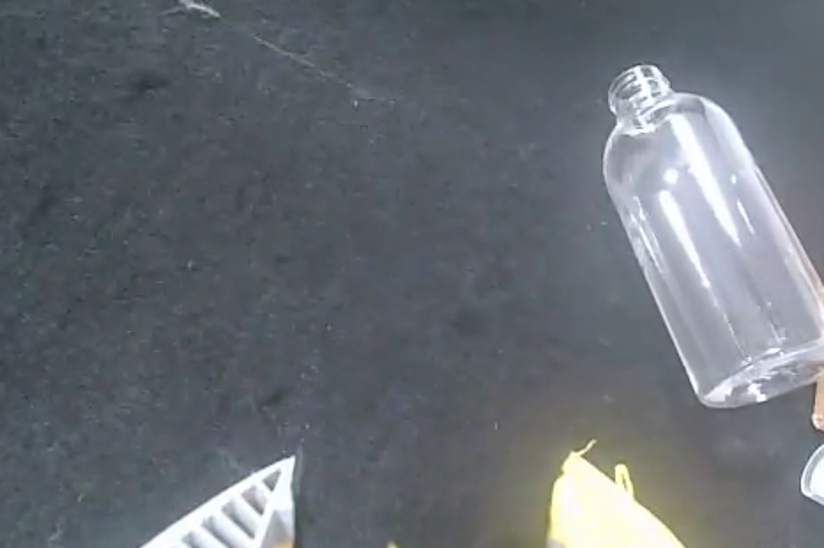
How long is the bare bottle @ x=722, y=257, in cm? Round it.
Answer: It's about 11 cm long.
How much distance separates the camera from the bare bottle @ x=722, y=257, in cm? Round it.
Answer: 22 cm or so.
